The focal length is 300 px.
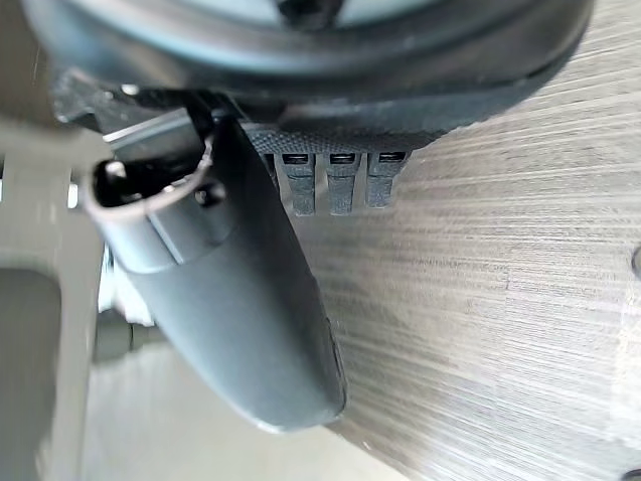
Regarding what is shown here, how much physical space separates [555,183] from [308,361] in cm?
66.2

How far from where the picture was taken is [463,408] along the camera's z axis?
0.623m

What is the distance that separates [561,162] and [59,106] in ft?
2.304

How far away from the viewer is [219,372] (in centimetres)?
6.1

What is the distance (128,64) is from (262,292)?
0.040 metres

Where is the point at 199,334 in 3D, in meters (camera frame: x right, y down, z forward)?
(-0.022, 0.017, 0.055)

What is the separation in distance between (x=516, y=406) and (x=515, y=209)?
375 millimetres

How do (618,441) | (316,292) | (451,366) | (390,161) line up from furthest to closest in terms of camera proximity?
(451,366) > (618,441) > (390,161) > (316,292)

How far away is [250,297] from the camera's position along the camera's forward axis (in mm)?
55

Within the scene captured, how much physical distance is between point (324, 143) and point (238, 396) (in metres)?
0.065

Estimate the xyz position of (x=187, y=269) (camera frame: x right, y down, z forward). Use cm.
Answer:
(-2.1, 0.5, 4.9)

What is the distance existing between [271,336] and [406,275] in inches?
28.20

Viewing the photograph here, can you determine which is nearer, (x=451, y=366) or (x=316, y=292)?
(x=316, y=292)

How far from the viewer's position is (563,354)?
0.525m

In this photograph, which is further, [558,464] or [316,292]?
[558,464]

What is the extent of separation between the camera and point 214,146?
4.9cm

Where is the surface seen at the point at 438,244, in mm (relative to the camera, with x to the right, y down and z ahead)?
(270, 8, 692)

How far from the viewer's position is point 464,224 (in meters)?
0.657

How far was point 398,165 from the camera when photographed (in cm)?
12.3

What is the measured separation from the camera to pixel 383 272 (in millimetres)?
779

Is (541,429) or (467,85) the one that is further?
(541,429)

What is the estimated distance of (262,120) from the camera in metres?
0.061

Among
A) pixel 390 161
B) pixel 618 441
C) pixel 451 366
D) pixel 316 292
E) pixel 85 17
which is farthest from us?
pixel 451 366
